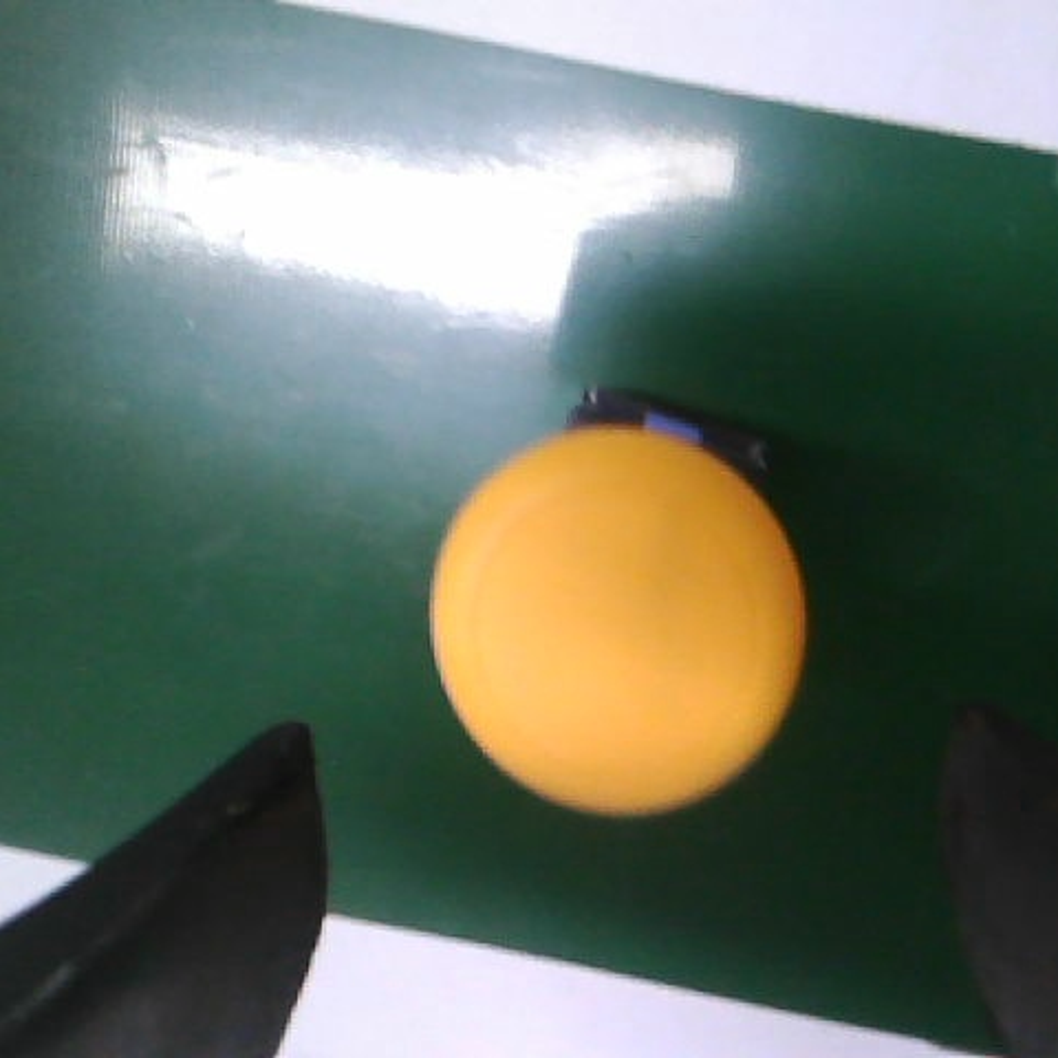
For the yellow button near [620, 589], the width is 4cm.
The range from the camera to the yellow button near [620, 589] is 12cm.
